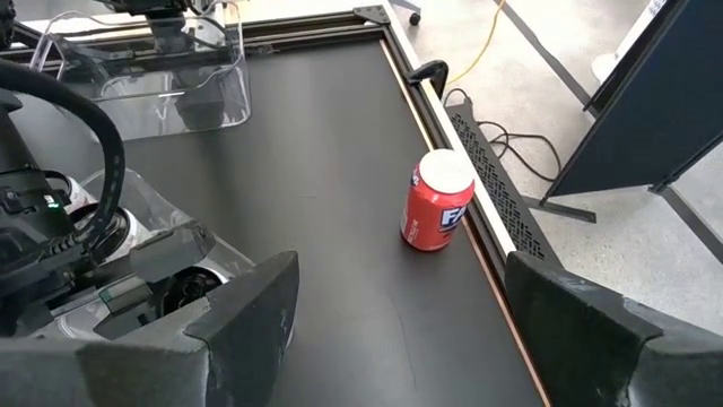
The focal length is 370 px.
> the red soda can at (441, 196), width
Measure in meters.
~0.058 metres
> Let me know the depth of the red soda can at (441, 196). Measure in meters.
~0.355 metres
